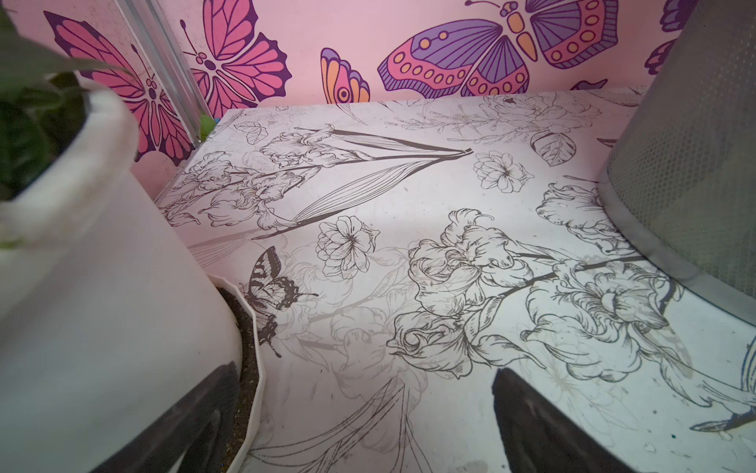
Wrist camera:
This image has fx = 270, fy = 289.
1. Looking at this frame, should the TCP go left to align with the white flowerpot seen at <119, 324>?
yes
2. Give me the range from the camera to the white flowerpot seen at <119, 324>. (in millimeters) Roughly is fine. Leave out the unit.
82
